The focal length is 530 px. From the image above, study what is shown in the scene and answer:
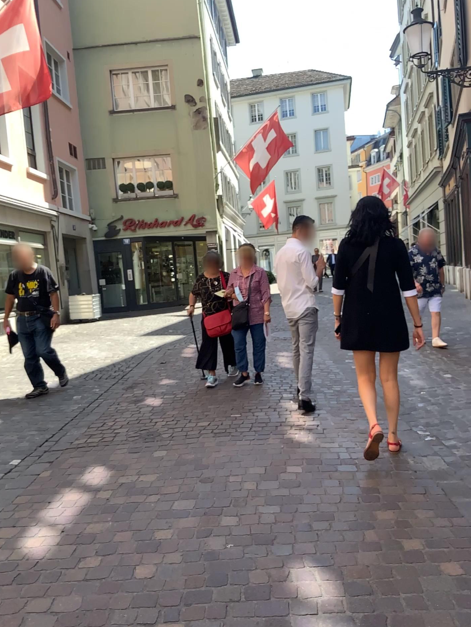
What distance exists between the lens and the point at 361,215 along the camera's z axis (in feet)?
11.3

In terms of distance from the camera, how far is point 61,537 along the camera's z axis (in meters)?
2.74

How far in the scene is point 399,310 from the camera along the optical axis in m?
3.48

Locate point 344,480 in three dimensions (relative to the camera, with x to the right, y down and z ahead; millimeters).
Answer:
(649, 997, 3189)

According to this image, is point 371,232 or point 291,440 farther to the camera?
point 291,440

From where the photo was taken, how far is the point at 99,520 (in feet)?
9.47

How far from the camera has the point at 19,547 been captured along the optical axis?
2.68 metres

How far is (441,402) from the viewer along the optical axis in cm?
456

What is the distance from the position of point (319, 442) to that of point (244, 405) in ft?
4.09

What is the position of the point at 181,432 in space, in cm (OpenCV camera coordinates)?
(-43, 96, 429)

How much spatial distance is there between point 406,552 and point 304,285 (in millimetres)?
2801

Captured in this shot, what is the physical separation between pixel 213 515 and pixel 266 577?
0.63 m

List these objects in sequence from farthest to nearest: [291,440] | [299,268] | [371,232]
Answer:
[299,268] > [291,440] > [371,232]

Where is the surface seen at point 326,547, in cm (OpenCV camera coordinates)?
(42, 108, 245)

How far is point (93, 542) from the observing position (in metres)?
2.65

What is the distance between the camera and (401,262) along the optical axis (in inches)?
137

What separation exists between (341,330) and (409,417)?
1214mm

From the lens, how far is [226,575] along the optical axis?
2283mm

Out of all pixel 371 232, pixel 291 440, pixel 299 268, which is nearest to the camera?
pixel 371 232

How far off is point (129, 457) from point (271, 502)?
1.30 metres

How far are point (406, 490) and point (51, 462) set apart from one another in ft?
8.09

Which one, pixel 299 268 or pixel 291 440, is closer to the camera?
pixel 291 440
